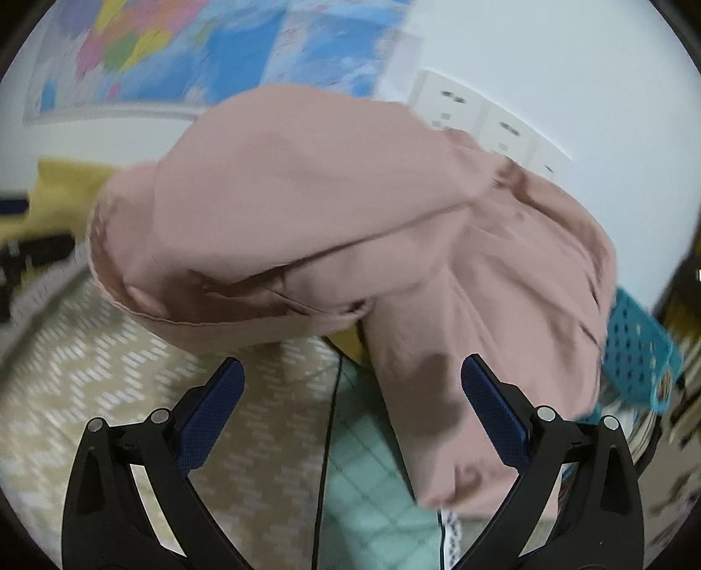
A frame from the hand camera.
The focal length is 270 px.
Camera distance of the point at column 384, row 436? Roughly is fine. -> Around 7 inches
I'd like the distance from the camera to the point at column 164, row 133. Roughly is fine. -> Around 10 inches
What's the z-distance of the point at column 248, row 412 from the camera? Roughly is fine. -> Around 6 inches
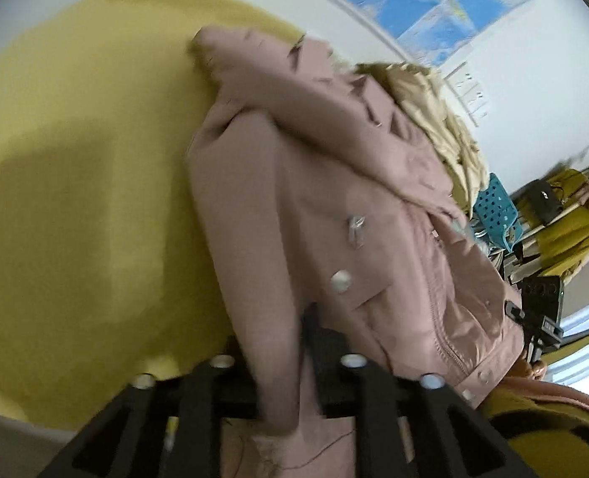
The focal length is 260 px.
Camera distance of the point at column 390, row 80? Roughly is fine. -> Around 16 inches
I'd like the distance from the camera to the point at column 141, row 369. Roughly is fine. -> Around 4 inches
What's the z-distance of the point at column 171, row 94 from the camera? Roughly is fine. -> Around 7 inches
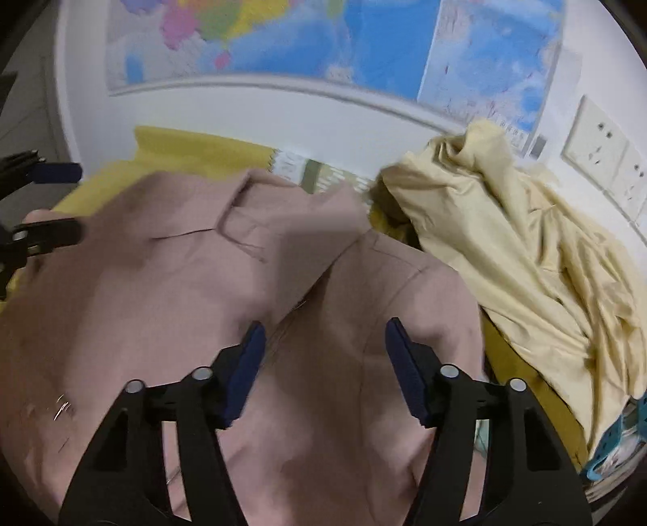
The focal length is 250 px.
Camera distance of the point at column 112, row 289? Roughly is fine. -> Around 7 inches
I'd like the distance from the camera to the point at column 361, row 120. Roughly is fine. -> Around 9 inches
What's the z-distance of the point at column 217, row 222 from the camera? Roughly is fine. -> Around 9 inches
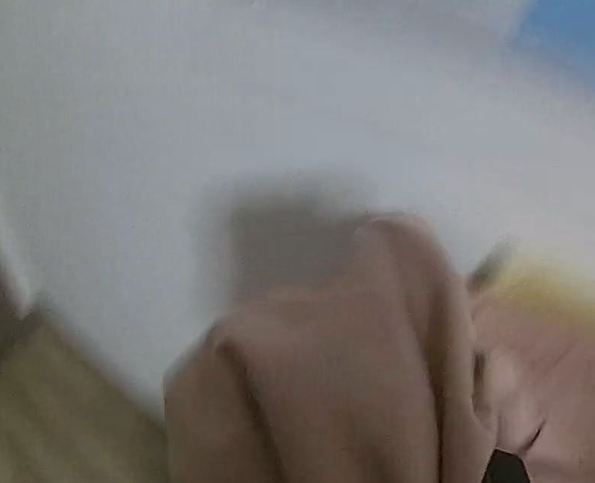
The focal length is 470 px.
Camera distance of the point at column 564, row 84? Roughly is fine. -> Around 8 inches
I'd like the distance from the camera to the point at column 544, row 241. Roughly is fine. -> Around 10 inches
What's the z-distance of the point at column 229, row 357 from the camera? Roughly is fine. -> Around 4 inches
